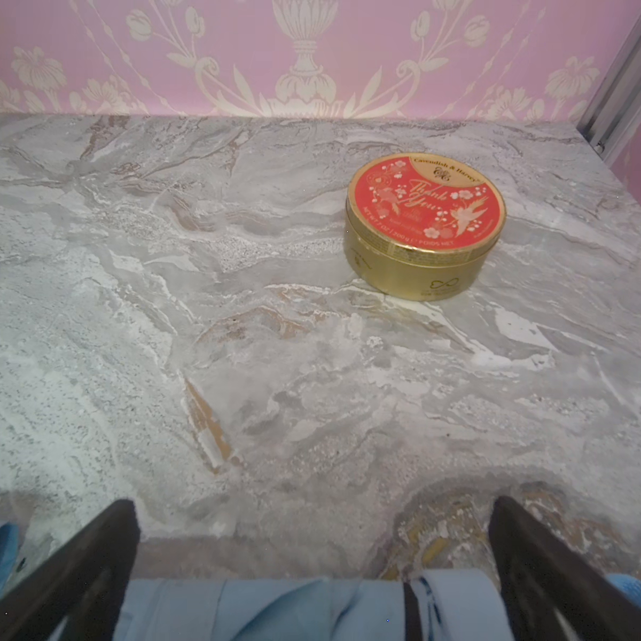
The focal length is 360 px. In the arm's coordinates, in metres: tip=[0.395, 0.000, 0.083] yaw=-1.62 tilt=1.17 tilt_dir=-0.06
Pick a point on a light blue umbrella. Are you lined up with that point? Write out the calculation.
Light blue umbrella: pixel (294, 608)
Going straight down, the gripper lands at: (305, 563)
Gap right in the image ≈ -0.004 m
Gap up in the image ≈ -0.016 m
Image right, in the arm's axes = (cos(yaw), sin(yaw)) = (cos(-1.62), sin(-1.62)) = (-0.049, -0.999)
Image up, in the arm's axes = (-sin(yaw), cos(yaw)) = (0.999, -0.049)
Move = gap right × image right + gap up × image up = -0.004 × (-0.049, -0.999) + (-0.016) × (0.999, -0.049) = (-0.016, 0.005) m
Target = tip + move = (0.395, 0.000) + (-0.016, 0.005) = (0.379, 0.005) m
Length of the move = √((-0.016)² + 0.005²) = 0.017 m
Lined up (within 0.02 m)? 0.017 < 0.02, so yes
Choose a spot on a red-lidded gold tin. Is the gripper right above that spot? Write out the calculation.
Red-lidded gold tin: pixel (423, 222)
Going straight down, the gripper lands at: (305, 563)
Gap right in the image ≈ 0.067 m
Gap up in the image ≈ 0.155 m
Image right, in the arm's axes = (cos(yaw), sin(yaw)) = (cos(-1.62), sin(-1.62)) = (-0.049, -0.999)
Image up, in the arm's axes = (-sin(yaw), cos(yaw)) = (0.999, -0.049)
Move = gap right × image right + gap up × image up = 0.067 × (-0.049, -0.999) + 0.155 × (0.999, -0.049) = (0.152, -0.075) m
Target = tip + move = (0.395, 0.000) + (0.152, -0.075) = (0.547, -0.075) m
Length of the move = √(0.152² + (-0.075)²) = 0.169 m
Lined up (within 0.02 m)? 0.169 ≥ 0.02, so no
